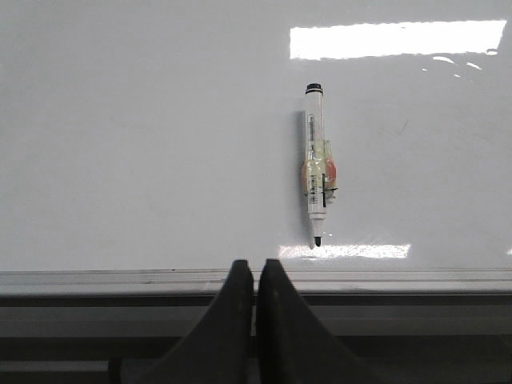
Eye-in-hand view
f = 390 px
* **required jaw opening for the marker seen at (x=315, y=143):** 1.7 cm.
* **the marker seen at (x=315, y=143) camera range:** 32.6 cm.
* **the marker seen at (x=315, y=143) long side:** 13.7 cm.
